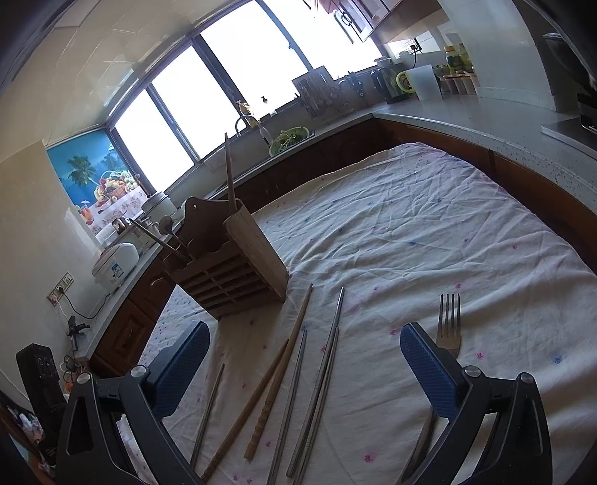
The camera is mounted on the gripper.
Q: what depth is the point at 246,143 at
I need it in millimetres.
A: About 1649 millimetres.
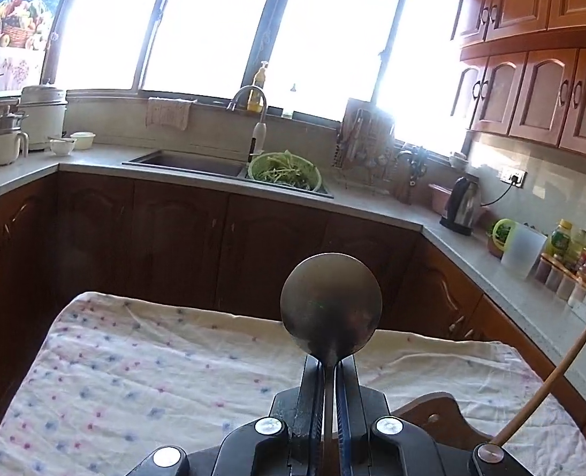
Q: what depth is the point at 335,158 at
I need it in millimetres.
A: About 1475 millimetres.
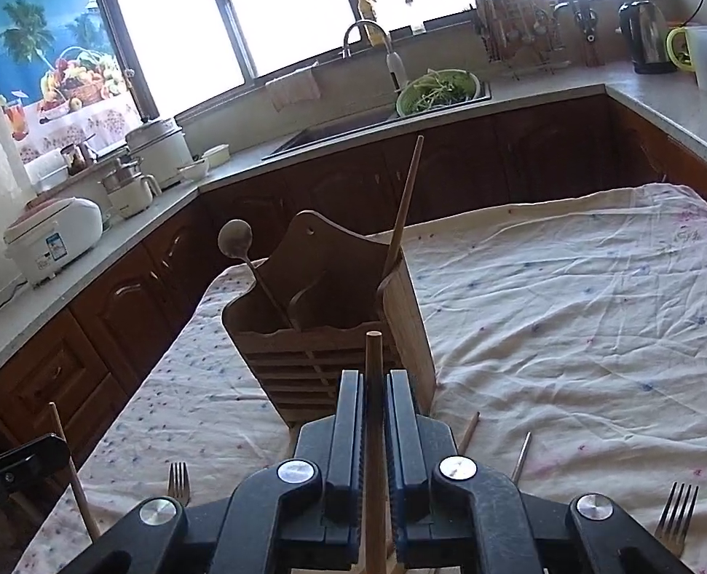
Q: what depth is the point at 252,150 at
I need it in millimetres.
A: About 1856 millimetres.
